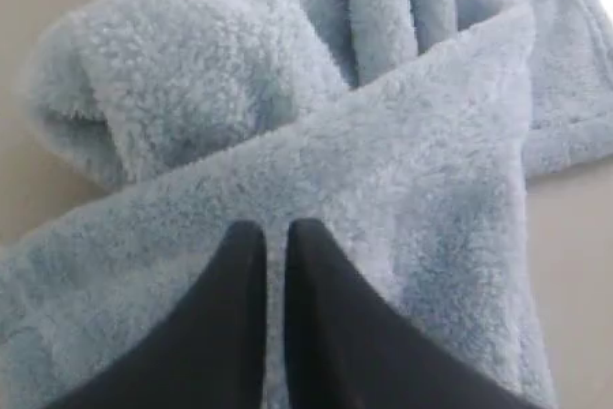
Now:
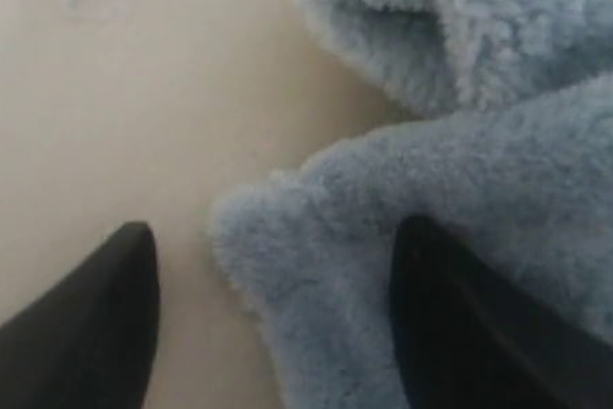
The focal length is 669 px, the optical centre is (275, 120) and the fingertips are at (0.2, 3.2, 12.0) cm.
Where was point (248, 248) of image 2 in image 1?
out of view
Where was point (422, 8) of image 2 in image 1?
[100, 118]
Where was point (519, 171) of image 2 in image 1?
[160, 219]
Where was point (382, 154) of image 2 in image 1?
[73, 226]
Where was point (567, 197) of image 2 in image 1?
[187, 233]
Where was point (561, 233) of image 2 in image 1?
[188, 259]
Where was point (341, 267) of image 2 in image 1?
[48, 316]
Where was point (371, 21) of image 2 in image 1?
[75, 129]
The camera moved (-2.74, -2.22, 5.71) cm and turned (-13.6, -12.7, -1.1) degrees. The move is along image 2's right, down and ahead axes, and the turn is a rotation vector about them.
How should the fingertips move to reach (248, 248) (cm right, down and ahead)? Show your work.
In image 1: out of view, so can't triangulate
Estimated depth: about 12.5 cm
Right of the camera = (x - centre x) * depth / focal length = (248 - 275) * 12.5 / 669 = -0.5 cm
Down from the camera = (y - centre y) * depth / focal length = (248 - 120) * 12.5 / 669 = 2.4 cm
From the fingertips = (right, down, depth) - fingertips = (-0.5, 2.4, 12.5) - (0.2, 3.2, 12.0) = (-0.7, -0.8, 0.5) cm
Between the fingers? maybe
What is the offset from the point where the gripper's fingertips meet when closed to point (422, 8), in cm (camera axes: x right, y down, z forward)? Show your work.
In image 1: (100, 118)
Lens distortion: small
Corrected for the turn = (100, 118) rotated by (13.6, 12.7, 1.1) degrees = (252, -44)
Parallax in x = 252 - 422 = -170 px
Pixels from centre = 252 - 275 = -23 px
Depth = (focal length * move right - pixels from centre * move ahead) / parallax = (669 * (-2.74) - (-23) * 5.71) / (-170) = (-1833.06 - (-131.33)) / (-170) = -1701.73 / (-170) = 10.0 cm
Right of the camera = (x - centre x) * depth / focal length = (422 - 275) * 10.0 / 669 = 2.2 cm
Down from the camera = (y - centre y) * depth / focal length = (8 - 120) * 10.0 / 669 = -1.7 cm
From the fingertips = (right, down, depth) - fingertips = (2.2, -1.7, 10.0) - (0.2, 3.2, 12.0) = (2.0, -4.9, -2.0) cm
Between the fingers? no
